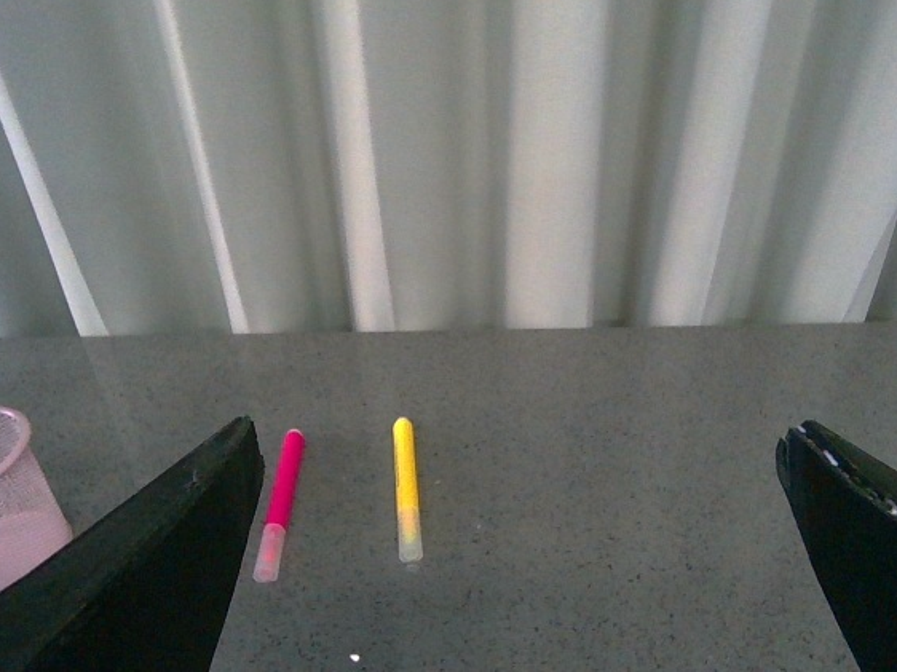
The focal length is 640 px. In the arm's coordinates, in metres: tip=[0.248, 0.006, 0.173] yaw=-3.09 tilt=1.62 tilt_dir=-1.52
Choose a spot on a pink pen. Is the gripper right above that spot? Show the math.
Pink pen: at (278, 513)
Going straight down, the gripper lands: below the image
Gap right in the image ≈ -0.141 m
Gap up in the image ≈ 0.246 m
Image right, in the arm's axes = (cos(yaw), sin(yaw)) = (cos(-3.09), sin(-3.09)) = (-0.999, -0.052)
Image up, in the arm's axes = (-sin(yaw), cos(yaw)) = (0.052, -0.999)
Move = gap right × image right + gap up × image up = -0.141 × (-0.999, -0.052) + 0.246 × (0.052, -0.999) = (0.154, -0.238) m
Goal = tip + move = (0.248, 0.006) + (0.154, -0.238) = (0.402, -0.232) m
Length of the move = √(0.154² + (-0.238)²) = 0.283 m
Lined up (within 0.02 m)? 0.283 ≥ 0.02, so no
